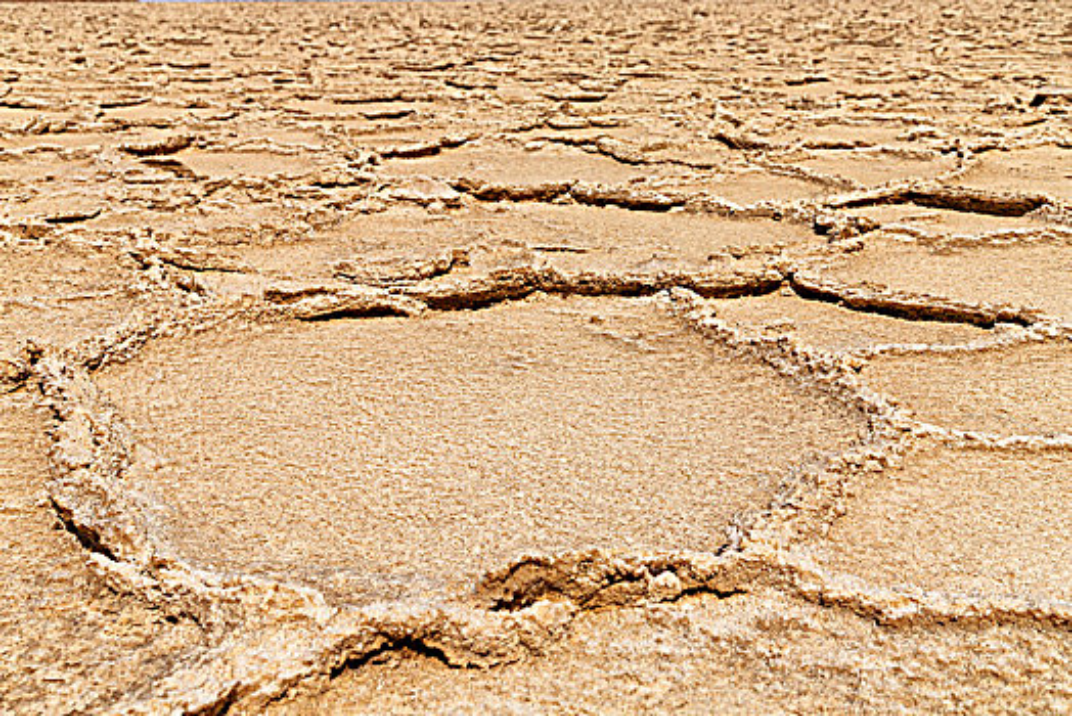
> What is the distance between the camera and the polygonal mud plate near (461, 444) (feet)? Number only.
6.8
